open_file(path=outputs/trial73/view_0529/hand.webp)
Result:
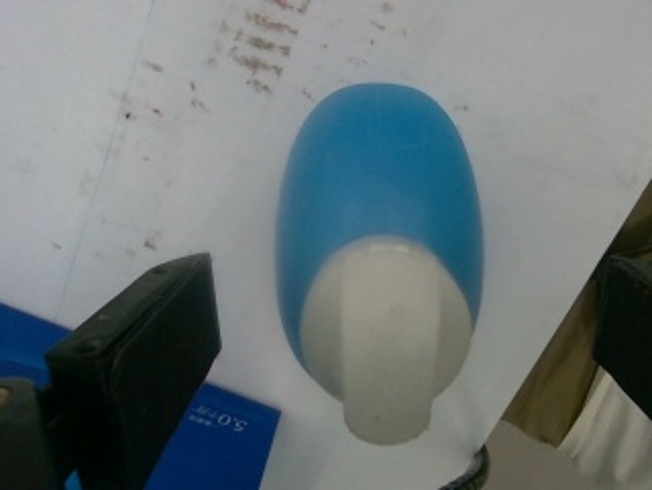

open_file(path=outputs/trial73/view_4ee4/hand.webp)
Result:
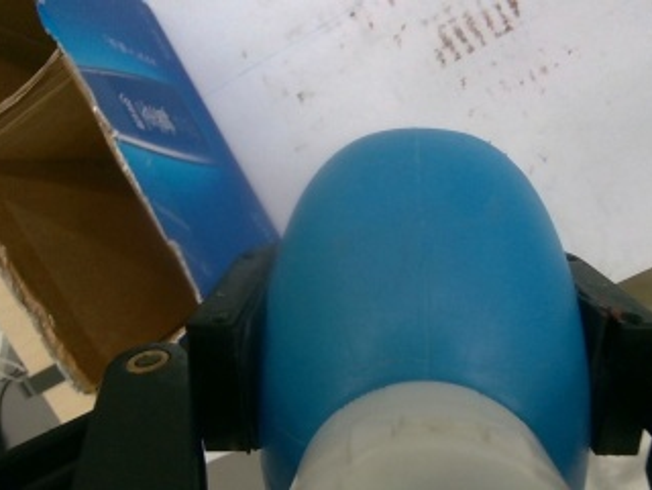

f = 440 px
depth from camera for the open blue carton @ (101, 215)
0.346 m
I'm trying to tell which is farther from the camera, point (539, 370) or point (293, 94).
point (293, 94)
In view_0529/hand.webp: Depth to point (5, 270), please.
0.285 m
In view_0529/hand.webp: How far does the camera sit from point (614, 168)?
0.250 m
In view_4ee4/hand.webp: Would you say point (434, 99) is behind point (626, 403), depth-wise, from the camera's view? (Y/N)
Y
